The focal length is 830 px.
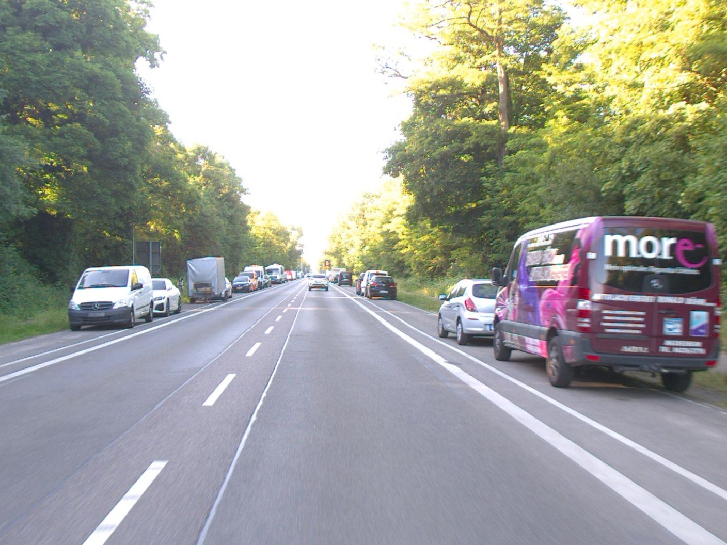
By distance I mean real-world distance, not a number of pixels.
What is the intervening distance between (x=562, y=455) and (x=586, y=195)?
2328 cm

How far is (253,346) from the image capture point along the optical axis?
17747mm

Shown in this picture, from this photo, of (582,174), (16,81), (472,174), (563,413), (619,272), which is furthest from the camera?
(472,174)

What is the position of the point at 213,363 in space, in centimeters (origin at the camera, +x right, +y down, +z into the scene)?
(-258, 149, 1426)

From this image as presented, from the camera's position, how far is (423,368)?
13875mm

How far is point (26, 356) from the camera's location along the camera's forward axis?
16.7 meters

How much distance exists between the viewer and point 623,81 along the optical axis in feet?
91.1

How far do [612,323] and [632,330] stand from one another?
27 centimetres

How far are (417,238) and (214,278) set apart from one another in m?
28.8

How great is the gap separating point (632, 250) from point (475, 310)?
8121 mm

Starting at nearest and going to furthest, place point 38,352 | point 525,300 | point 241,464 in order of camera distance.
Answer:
1. point 241,464
2. point 525,300
3. point 38,352

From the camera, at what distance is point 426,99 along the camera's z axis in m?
46.4

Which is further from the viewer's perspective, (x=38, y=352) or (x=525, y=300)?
(x=38, y=352)

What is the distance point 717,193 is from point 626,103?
1123 cm

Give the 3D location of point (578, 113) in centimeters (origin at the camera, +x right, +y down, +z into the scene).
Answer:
(1108, -783, 4336)

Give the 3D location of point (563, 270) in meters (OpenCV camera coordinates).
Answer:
(2.90, -0.03, 12.20)

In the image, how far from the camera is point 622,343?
11098mm

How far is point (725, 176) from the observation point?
17.8 meters

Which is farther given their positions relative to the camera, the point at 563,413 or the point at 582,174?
the point at 582,174

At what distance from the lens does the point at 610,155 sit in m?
28.9

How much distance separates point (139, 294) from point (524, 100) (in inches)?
1052

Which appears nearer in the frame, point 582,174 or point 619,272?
point 619,272

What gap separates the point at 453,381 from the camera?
12327mm
